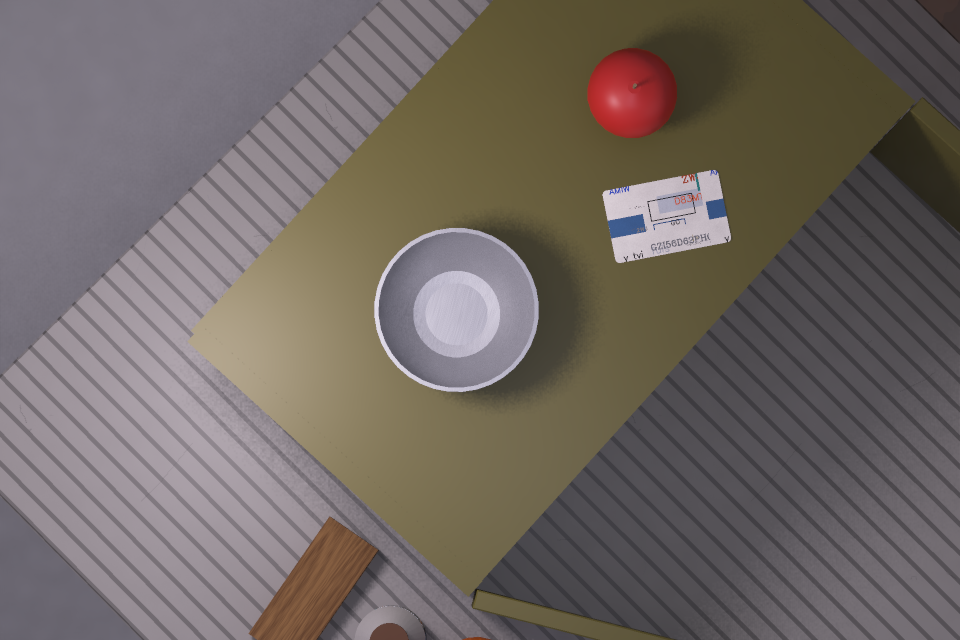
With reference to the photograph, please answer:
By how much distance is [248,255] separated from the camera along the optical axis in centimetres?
271.2

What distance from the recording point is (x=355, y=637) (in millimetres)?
2606

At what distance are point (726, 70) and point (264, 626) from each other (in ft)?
1.90

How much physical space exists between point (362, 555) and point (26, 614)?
93.0 cm

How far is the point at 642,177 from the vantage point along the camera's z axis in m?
2.47

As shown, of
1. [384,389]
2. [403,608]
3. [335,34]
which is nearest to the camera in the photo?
[384,389]

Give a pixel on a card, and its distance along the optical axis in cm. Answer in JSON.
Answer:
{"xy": [666, 216], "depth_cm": 246.8}

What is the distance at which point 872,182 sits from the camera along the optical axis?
271.9cm

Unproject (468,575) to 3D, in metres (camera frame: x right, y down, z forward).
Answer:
(-0.008, 0.185, 2.448)

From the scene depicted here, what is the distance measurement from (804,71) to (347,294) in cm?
37.2

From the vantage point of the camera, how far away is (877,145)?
2.67m

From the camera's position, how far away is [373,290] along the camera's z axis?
246.3 cm

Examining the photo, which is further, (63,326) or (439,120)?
(63,326)

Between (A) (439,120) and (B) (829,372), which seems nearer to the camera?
(A) (439,120)

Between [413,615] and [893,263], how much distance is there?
1.583 ft

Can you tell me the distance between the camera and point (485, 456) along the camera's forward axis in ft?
8.05

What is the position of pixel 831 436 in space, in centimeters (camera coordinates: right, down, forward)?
(28.1, 9.3, 270.4)

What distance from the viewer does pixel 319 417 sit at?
2456mm
